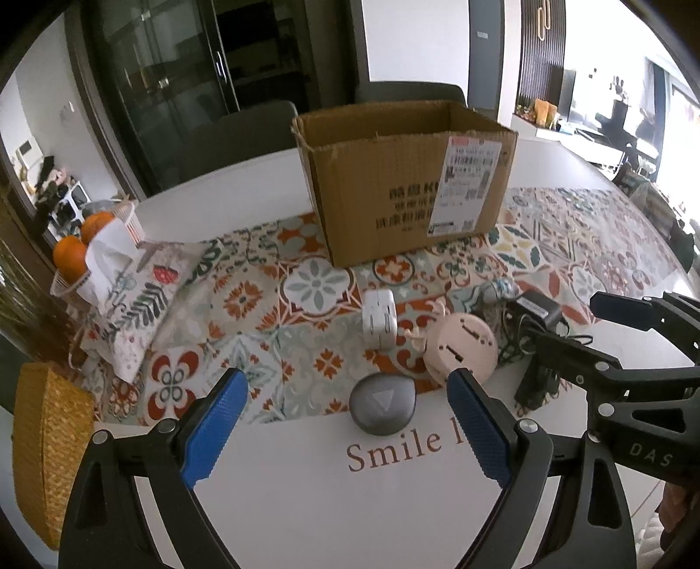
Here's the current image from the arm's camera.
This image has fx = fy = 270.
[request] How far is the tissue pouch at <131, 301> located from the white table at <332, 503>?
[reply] ~32 centimetres
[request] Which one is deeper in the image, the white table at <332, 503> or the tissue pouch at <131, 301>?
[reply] the tissue pouch
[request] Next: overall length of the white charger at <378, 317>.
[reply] ~6 centimetres
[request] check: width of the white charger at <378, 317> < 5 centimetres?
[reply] yes
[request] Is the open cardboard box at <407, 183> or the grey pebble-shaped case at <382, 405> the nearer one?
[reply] the grey pebble-shaped case
